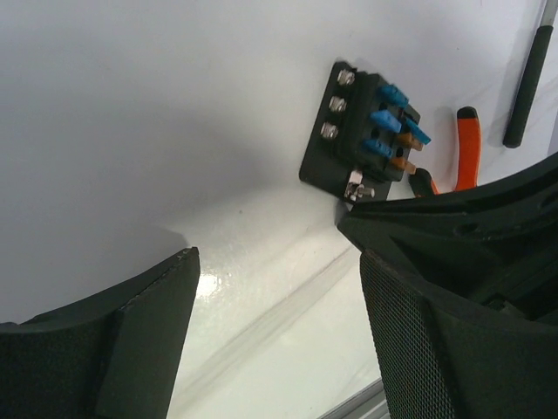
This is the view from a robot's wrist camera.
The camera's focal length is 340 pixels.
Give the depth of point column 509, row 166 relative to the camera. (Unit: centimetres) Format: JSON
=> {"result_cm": 41.9}
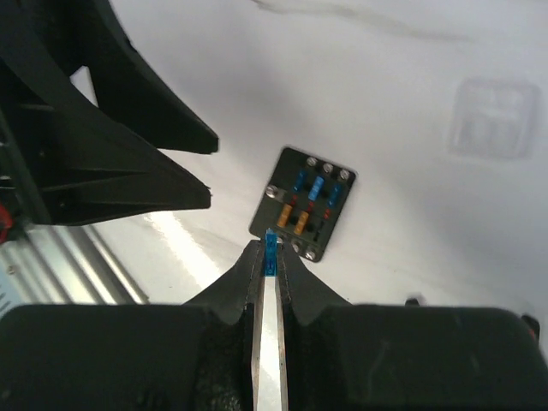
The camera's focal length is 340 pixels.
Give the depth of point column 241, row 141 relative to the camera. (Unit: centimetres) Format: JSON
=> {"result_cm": 31.6}
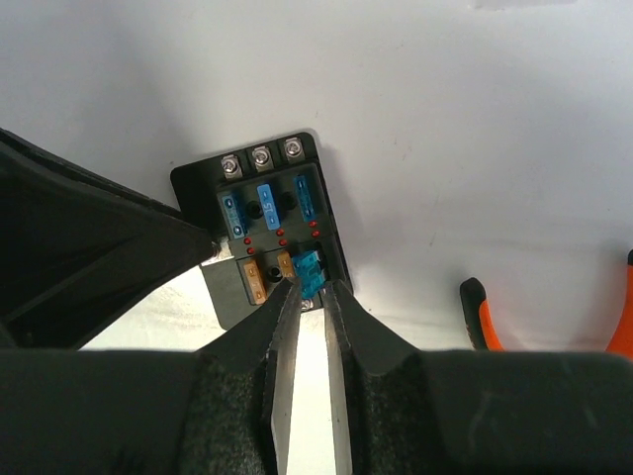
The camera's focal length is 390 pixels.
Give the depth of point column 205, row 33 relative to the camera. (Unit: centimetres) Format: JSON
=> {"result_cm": 17.4}
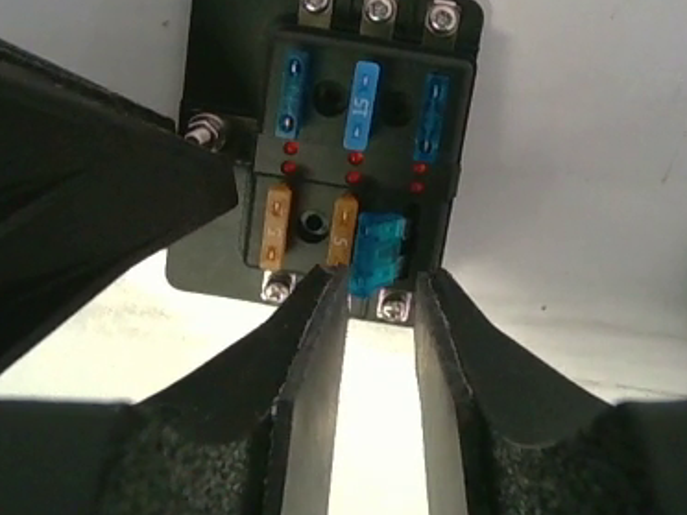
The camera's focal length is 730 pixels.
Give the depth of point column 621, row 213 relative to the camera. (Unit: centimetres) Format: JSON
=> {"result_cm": 18.4}
